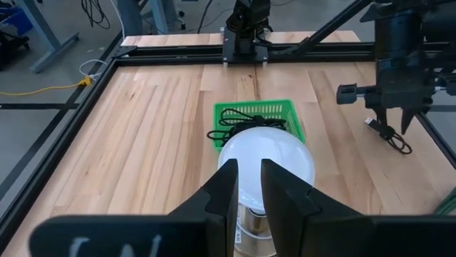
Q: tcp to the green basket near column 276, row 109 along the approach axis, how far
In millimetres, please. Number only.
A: 353
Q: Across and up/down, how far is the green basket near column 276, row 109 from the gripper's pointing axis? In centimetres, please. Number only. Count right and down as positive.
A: (8.1, 6.2)
